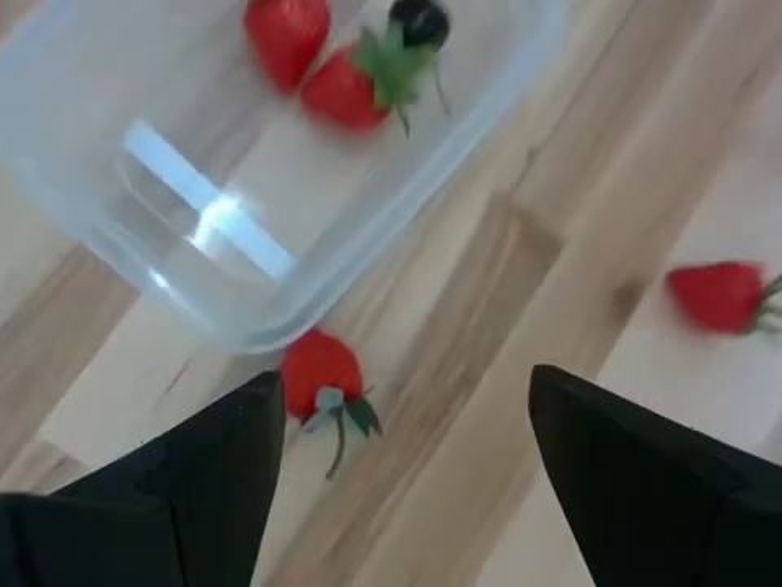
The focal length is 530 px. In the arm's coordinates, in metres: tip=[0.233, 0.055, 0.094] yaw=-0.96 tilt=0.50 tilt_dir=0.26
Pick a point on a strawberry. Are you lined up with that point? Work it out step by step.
Strawberry: pixel (321, 374)
Spot straight below the gripper: (343, 379)
Error right in the image ≈ -0.008 m
Error up in the image ≈ 0.002 m
Image right, in the arm's axes = (cos(yaw), sin(yaw)) = (cos(-0.96), sin(-0.96)) = (0.574, -0.819)
Image up, in the arm's axes = (-sin(yaw), cos(yaw)) = (0.819, 0.574)
Move = error right × image right + error up × image up = -0.008 × (0.574, -0.819) + 0.002 × (0.819, 0.574) = (-0.003, 0.008) m
Goal = tip + move = (0.233, 0.055) + (-0.003, 0.008) = (0.230, 0.063) m
Length of the move = √((-0.003)² + 0.008²) = 0.009 m
Lined up (within 0.02 m)? 0.009 < 0.02, so yes
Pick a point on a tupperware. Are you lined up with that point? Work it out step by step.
Tupperware: pixel (77, 149)
Spot straight below the gripper: (343, 379)
Error right in the image ≈ -0.101 m
Error up in the image ≈ 0.088 m
Image right, in the arm's axes = (cos(yaw), sin(yaw)) = (cos(-0.96), sin(-0.96)) = (0.574, -0.819)
Image up, in the arm's axes = (-sin(yaw), cos(yaw)) = (0.819, 0.574)
Move = error right × image right + error up × image up = -0.101 × (0.574, -0.819) + 0.088 × (0.819, 0.574) = (0.014, 0.133) m
Goal = tip + move = (0.233, 0.055) + (0.014, 0.133) = (0.247, 0.188) m
Length of the move = √(0.014² + 0.133²) = 0.134 m
Lined up (within 0.02 m)? 0.134 ≥ 0.02, so no
